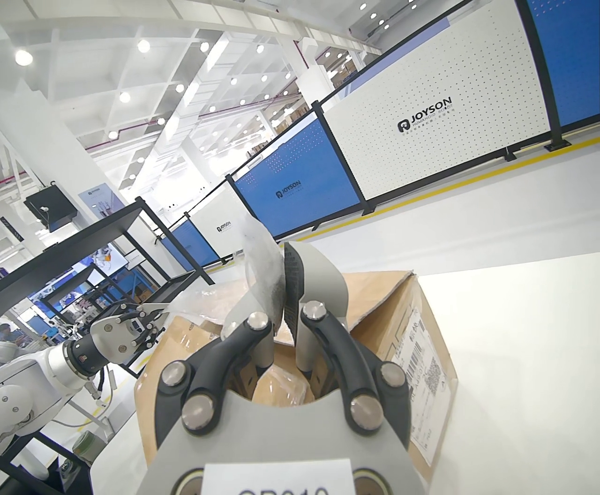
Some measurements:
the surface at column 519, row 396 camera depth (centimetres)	20.9
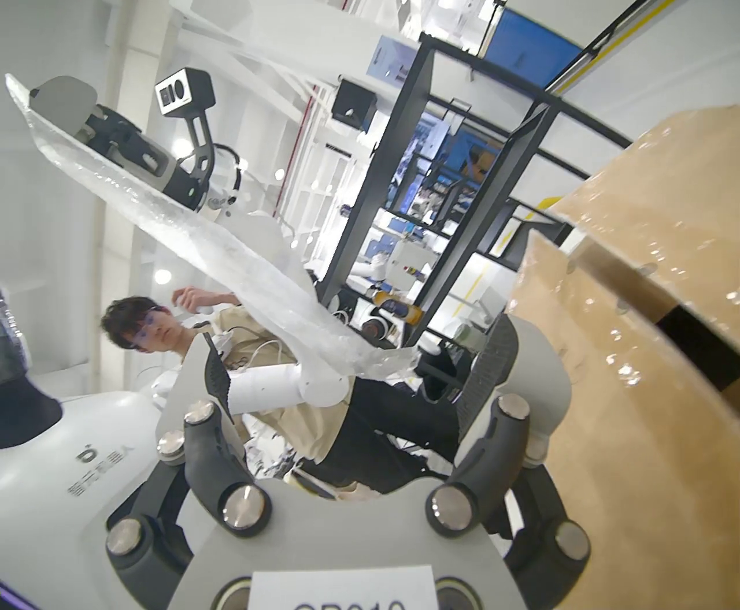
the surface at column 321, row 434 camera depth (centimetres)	77.6
